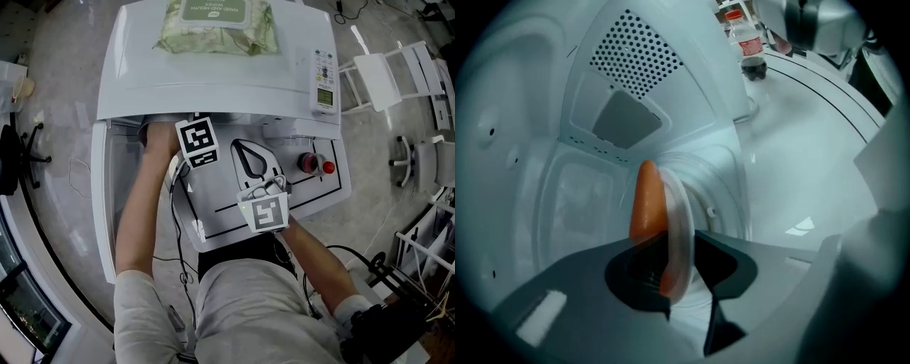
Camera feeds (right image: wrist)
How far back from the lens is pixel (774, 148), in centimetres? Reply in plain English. Pixel (774, 148) lies at roughly 12.5cm from the camera.
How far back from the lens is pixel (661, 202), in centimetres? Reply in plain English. Pixel (661, 202) lies at roughly 11.2cm from the camera.
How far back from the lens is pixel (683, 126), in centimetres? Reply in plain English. Pixel (683, 126) lies at roughly 13.6cm from the camera.
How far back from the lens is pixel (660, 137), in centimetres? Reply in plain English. Pixel (660, 137) lies at roughly 15.7cm from the camera.
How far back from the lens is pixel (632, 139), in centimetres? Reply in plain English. Pixel (632, 139) lies at roughly 16.1cm from the camera.
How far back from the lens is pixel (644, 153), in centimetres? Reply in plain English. Pixel (644, 153) lies at roughly 20.1cm from the camera.
